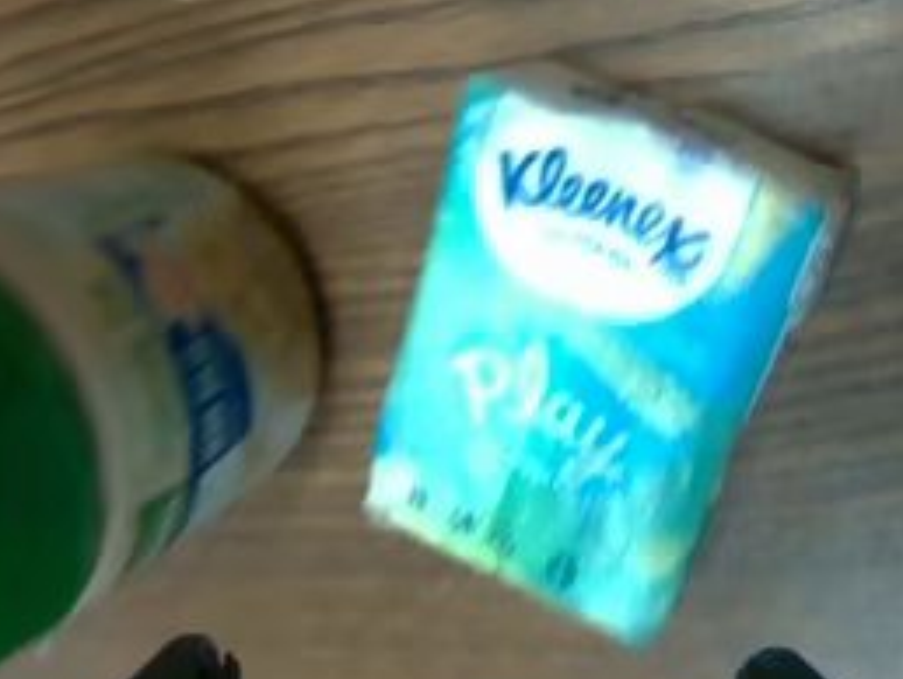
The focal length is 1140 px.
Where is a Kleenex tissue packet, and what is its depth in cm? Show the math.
Position in the image: (638, 225)
Endpoints: (426, 270), (746, 411)
Apparent span = sqrt((746 - 426)**2 + (411 - 270)**2) = 350 px
Physical span ~ 4.8 cm
Distance = focal length * physical span / apparent span = 1140 * 4.8 / 350 = 15.6 cm
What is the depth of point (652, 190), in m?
0.146
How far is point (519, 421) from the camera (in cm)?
16.1
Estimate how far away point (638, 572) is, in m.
0.162
